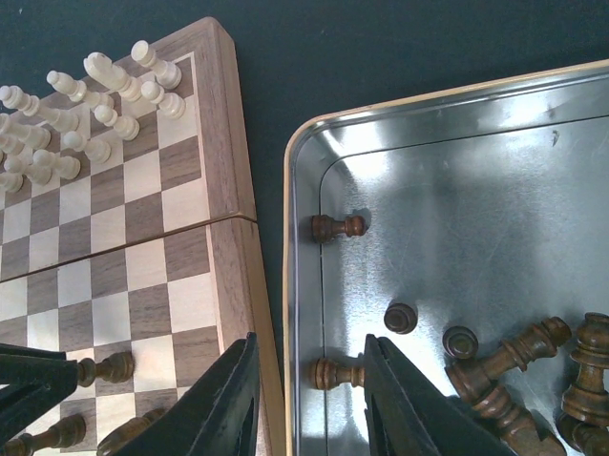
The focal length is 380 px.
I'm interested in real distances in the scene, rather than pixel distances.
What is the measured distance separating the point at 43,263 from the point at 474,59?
0.309 meters

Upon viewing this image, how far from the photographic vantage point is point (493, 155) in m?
0.191

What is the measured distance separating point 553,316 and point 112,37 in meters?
0.377

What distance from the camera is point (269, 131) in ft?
0.803

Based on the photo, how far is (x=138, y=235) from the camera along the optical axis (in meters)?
0.235

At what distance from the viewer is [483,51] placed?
20.6cm

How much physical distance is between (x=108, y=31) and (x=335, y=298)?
305 millimetres

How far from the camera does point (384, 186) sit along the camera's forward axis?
0.208 metres

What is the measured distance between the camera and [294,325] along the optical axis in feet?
0.534

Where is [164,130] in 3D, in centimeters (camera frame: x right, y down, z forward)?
(-9.2, -6.4, 24.4)

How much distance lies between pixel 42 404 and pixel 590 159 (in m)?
0.281

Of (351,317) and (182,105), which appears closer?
(351,317)

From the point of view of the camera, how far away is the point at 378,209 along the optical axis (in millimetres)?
207

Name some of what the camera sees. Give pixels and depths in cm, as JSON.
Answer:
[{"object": "tin", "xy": [476, 190], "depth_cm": 19.1}, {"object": "counter", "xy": [382, 47], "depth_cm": 22.8}]

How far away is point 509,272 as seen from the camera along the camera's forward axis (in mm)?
179

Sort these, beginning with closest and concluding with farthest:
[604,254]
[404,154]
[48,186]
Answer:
1. [604,254]
2. [404,154]
3. [48,186]

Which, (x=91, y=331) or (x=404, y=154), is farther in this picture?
(x=91, y=331)

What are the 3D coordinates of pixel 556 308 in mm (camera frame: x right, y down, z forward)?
(115, 37, 170)
